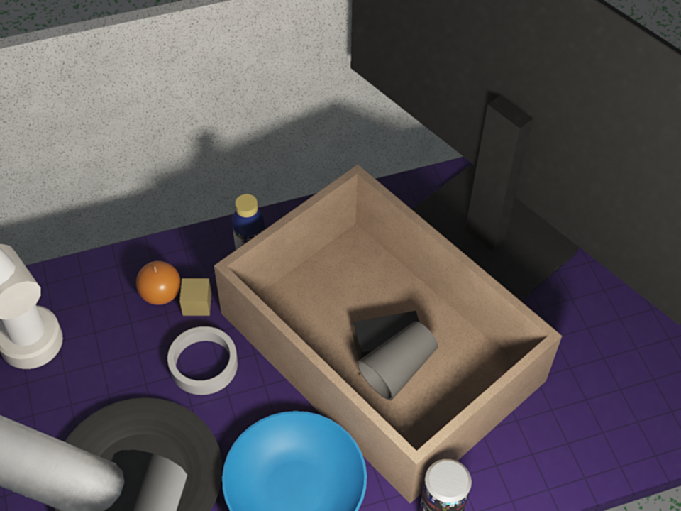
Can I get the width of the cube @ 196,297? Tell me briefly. Around 0.04 m, I'd say.
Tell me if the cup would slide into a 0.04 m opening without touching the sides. No.
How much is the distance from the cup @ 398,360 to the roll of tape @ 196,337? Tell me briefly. It comes to 0.29 m.
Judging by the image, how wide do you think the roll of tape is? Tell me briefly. 0.09 m wide.
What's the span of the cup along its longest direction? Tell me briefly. I make the cup about 0.11 m.
